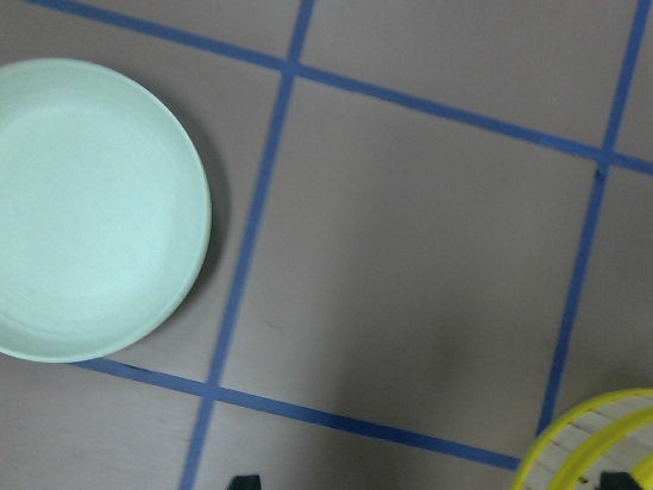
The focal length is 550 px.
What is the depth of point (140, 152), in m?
0.396
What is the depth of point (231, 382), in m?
0.397
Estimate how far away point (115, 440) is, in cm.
39.1
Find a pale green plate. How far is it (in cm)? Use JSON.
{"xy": [104, 190], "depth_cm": 39.4}
